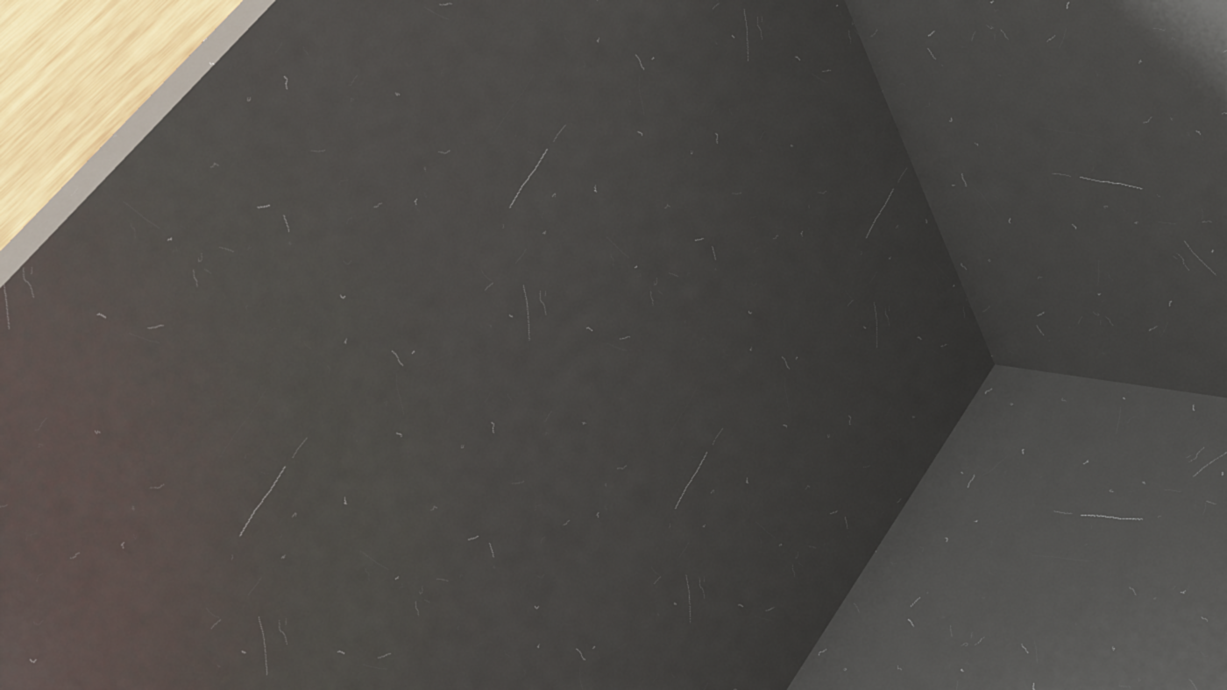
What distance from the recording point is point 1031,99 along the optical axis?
1.708ft

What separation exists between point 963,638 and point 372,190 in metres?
0.187

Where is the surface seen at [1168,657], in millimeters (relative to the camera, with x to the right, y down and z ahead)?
(118, 66, 509)

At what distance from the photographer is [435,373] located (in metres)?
0.446

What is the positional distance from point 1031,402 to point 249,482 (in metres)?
0.236

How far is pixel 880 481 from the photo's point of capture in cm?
56.5

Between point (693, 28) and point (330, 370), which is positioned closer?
point (330, 370)

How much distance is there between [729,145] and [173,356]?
0.498 feet

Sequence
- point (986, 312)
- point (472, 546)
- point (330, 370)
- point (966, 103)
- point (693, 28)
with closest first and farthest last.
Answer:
point (330, 370), point (472, 546), point (693, 28), point (966, 103), point (986, 312)

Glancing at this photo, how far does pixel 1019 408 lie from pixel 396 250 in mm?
206

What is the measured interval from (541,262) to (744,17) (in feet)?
0.256

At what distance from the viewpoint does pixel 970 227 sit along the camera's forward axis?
56.4 cm

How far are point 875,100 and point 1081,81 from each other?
0.054 m

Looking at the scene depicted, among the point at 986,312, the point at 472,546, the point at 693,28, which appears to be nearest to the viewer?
the point at 472,546

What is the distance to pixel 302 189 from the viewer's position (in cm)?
41.5

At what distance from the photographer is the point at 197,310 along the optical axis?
1.314 ft

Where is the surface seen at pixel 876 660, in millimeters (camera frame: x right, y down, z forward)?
(59, 71, 541)

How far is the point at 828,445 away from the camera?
1.793 ft

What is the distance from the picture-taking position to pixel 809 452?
1.775 ft

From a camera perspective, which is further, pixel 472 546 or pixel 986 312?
pixel 986 312

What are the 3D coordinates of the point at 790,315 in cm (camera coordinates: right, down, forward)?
(3.9, -0.6, 52.9)

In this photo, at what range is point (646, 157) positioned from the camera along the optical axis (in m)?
0.485

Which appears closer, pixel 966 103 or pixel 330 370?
pixel 330 370
